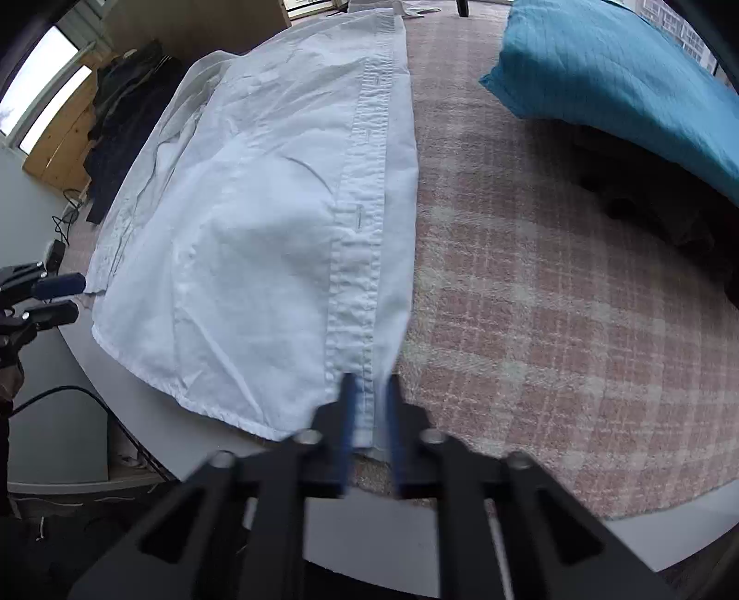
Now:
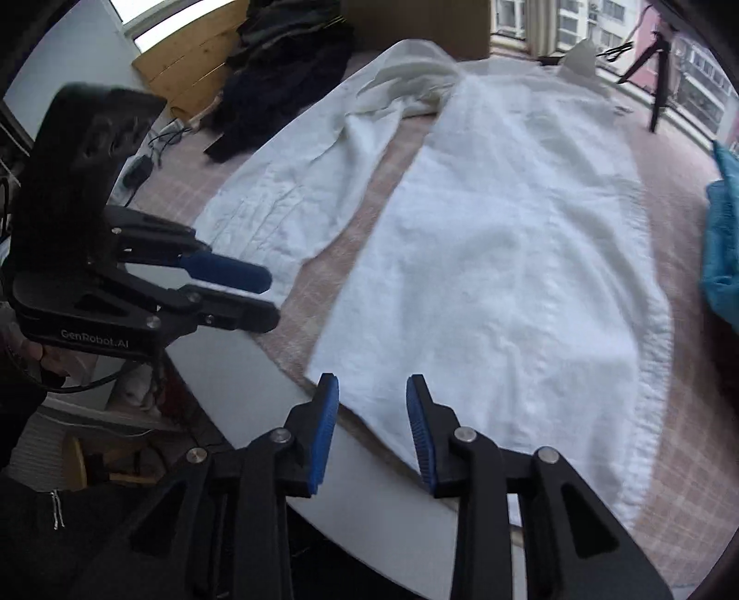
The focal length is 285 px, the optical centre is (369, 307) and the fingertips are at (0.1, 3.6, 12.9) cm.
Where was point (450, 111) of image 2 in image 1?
[213, 103]
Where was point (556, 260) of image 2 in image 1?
[241, 171]
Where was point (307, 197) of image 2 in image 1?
[136, 223]
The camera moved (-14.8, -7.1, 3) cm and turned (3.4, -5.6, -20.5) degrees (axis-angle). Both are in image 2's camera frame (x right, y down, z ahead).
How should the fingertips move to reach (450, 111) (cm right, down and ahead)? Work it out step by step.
Same point in image 1: (213, 103)
Lens distortion: too large to triangulate
Estimated depth ≈ 22.5 cm
Right of the camera ≈ 8.0 cm
Down from the camera ≈ -19.6 cm
Offset = (right, down, depth) - fingertips = (8.0, -19.6, 22.5) - (0.1, 3.6, 12.9) = (7.9, -23.2, 9.6) cm
Would closing now pinch that exact spot? no
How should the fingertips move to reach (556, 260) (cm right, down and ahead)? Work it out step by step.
Same point in image 1: (241, 171)
Lens distortion: too large to triangulate
Estimated depth ≈ 16.0 cm
Right of the camera ≈ 12.6 cm
Down from the camera ≈ -3.2 cm
Offset = (right, down, depth) - fingertips = (12.6, -3.2, 16.0) - (0.1, 3.6, 12.9) = (12.5, -6.8, 3.1) cm
Would closing now pinch that exact spot? no
